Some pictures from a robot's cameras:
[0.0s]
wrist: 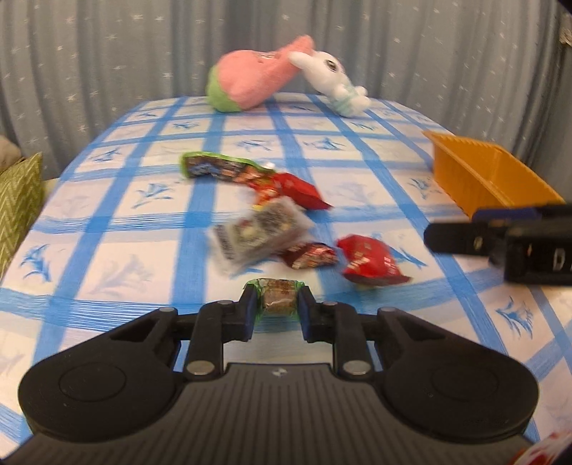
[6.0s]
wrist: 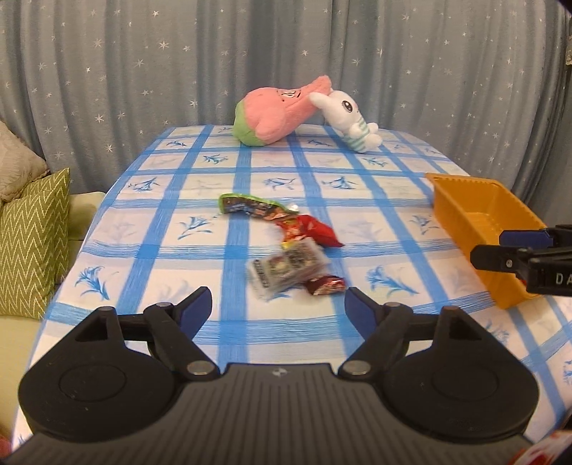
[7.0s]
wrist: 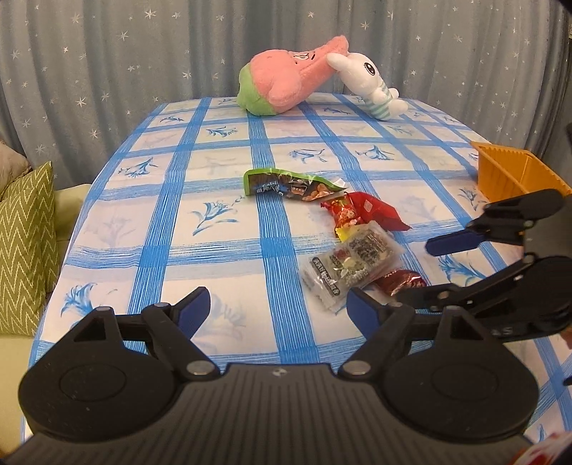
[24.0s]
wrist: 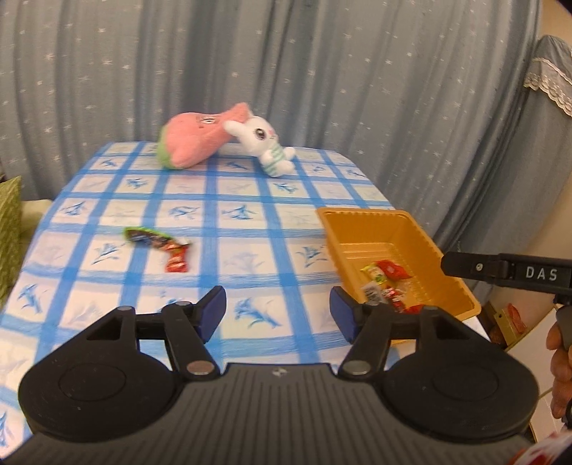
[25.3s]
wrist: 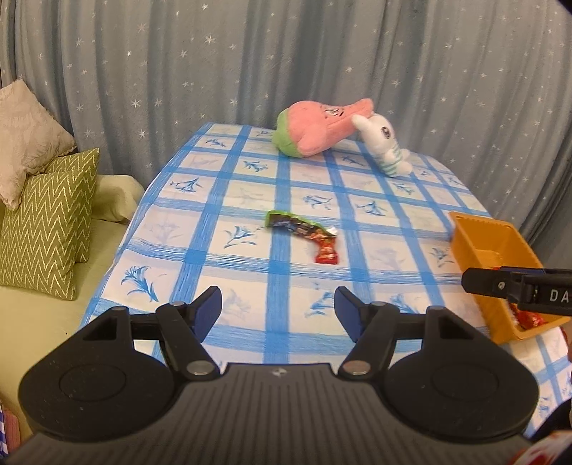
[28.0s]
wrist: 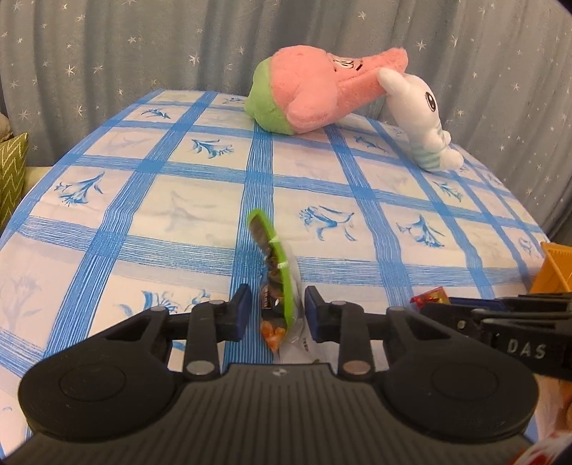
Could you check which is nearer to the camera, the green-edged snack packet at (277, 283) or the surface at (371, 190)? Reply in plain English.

That's the green-edged snack packet at (277, 283).

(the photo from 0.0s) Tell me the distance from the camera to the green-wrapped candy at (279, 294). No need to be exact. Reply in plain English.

Estimated at 14 cm.

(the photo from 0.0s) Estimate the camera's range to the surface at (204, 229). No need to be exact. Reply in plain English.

The surface at (204, 229) sits about 24 cm away.

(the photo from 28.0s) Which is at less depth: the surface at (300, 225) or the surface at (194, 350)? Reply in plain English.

The surface at (194, 350) is closest.

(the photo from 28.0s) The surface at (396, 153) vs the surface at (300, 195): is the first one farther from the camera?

yes

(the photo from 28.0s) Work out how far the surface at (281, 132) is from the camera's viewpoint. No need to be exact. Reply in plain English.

Depth: 35 cm.

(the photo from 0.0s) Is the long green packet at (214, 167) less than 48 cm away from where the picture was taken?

yes

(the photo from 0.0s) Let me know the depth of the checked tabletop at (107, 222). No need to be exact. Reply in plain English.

About 24 cm.

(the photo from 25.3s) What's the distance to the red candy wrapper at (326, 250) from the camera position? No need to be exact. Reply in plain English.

About 37 cm.

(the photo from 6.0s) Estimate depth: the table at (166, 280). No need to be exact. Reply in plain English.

Roughly 27 cm from the viewpoint.

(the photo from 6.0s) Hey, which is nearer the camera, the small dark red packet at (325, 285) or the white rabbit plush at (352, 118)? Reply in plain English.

The small dark red packet is in front.

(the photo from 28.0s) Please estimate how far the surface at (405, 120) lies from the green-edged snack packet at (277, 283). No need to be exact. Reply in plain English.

About 31 cm, straight-line.

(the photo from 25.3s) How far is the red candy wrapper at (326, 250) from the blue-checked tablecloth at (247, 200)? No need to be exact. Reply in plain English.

Best guess: 17 cm.

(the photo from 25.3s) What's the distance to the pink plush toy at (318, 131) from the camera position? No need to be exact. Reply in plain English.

The camera is 54 cm from the pink plush toy at (318, 131).

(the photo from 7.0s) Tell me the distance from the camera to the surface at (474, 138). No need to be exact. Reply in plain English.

Maybe 48 cm.

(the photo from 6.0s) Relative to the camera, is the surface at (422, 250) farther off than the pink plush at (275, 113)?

no

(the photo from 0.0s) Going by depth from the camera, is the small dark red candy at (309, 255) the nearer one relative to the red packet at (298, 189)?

yes

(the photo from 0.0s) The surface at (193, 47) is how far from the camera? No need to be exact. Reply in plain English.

The camera is 59 cm from the surface at (193, 47).

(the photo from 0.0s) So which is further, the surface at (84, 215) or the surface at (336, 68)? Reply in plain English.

My answer is the surface at (336, 68).

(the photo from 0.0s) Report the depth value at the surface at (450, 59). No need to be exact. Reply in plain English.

Estimated at 64 cm.

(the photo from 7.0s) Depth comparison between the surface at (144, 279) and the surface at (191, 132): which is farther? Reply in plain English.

The surface at (191, 132) is more distant.

